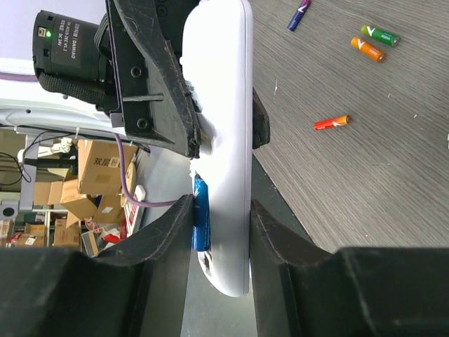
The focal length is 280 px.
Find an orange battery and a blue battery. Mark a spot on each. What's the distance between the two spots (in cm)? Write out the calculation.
Orange battery: pixel (359, 43), depth ≈ 29.2 cm
Blue battery: pixel (201, 215), depth ≈ 13.1 cm
Gap in the image plane ≈ 22.0 cm
Depth gap = 29.2 - 13.1 = 16.1 cm
Straight-line distance = √(gap in the image plane² + depth gap²) = √(22.0² + 16.1²) = 27.3 cm
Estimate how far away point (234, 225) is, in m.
0.125
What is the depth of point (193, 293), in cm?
53.9
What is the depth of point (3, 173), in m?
3.573
